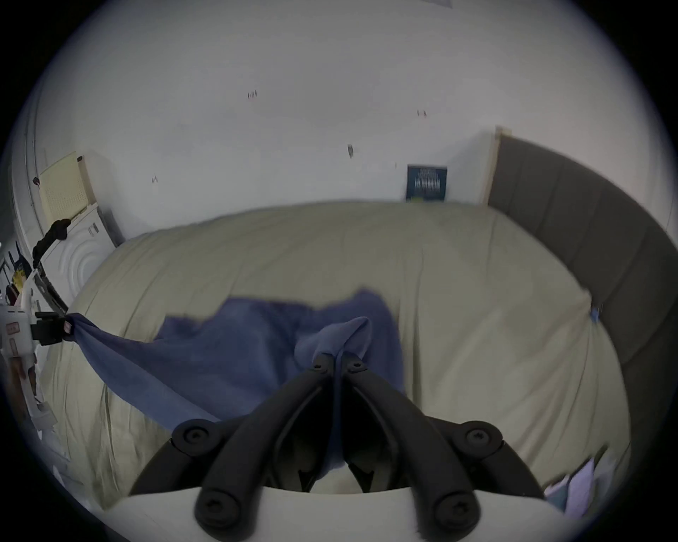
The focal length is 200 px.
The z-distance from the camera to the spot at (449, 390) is 200 mm.
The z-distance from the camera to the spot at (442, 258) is 397 mm.
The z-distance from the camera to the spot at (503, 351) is 217 mm.
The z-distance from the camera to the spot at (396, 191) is 761 mm.
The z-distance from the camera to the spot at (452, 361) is 229 mm.
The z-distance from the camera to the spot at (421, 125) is 578 mm.
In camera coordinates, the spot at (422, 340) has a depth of 262 mm.
